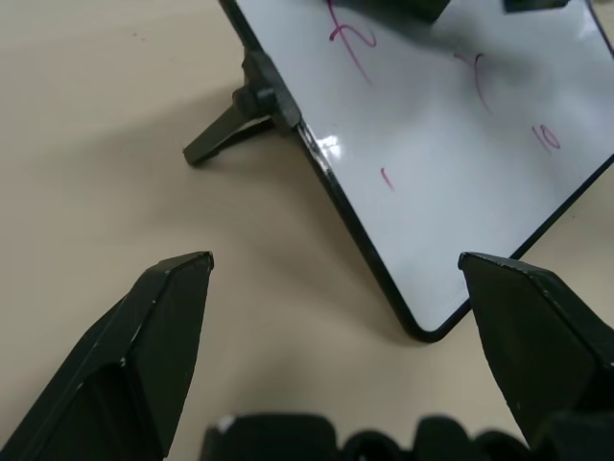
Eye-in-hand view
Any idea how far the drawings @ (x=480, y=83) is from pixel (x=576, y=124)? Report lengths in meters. That's roughly 0.087 m.
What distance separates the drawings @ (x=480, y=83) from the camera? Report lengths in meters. The camera is 0.206 m from the drawings @ (x=480, y=83).
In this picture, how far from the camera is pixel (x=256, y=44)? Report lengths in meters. 0.147 m, roughly.
